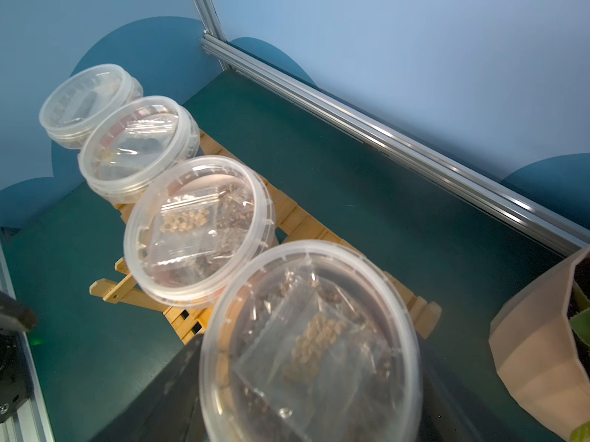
1. Tell me the depth offset from the seed container at 310,344 to the flowerpot at 536,344. [meters] A rough figure will do.
0.16 meters
2. Depth reading at the point at 26,382? [meters] A rough figure will do.
0.45 meters
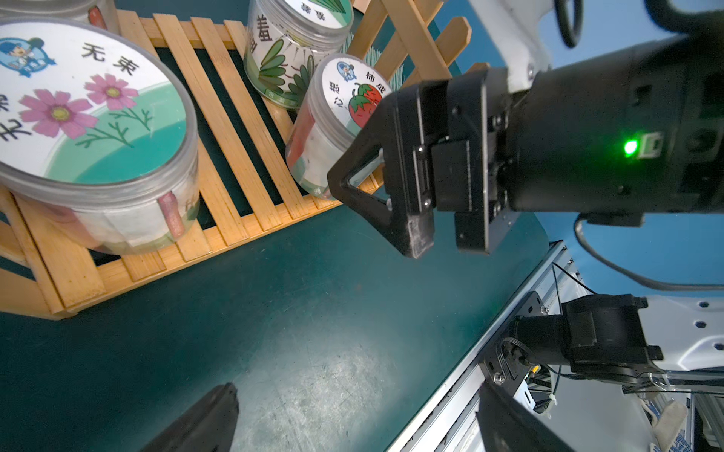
3. Depth reading at the point at 141,275? [meters] A rough figure will do.
0.17 meters
